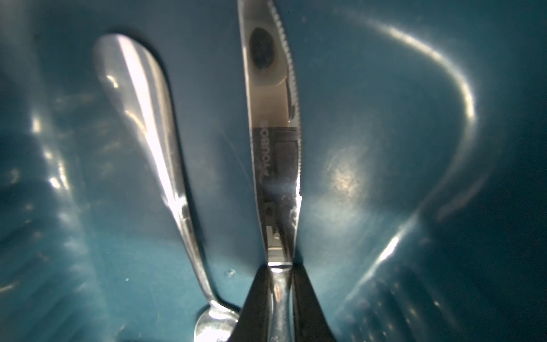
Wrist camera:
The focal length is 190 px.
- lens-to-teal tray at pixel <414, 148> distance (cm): 6.1
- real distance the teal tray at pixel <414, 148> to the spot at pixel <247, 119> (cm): 5.3
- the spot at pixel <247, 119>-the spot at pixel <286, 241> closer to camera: spot at pixel <247, 119>
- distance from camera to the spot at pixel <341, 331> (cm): 10.9
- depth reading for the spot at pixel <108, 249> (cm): 8.5
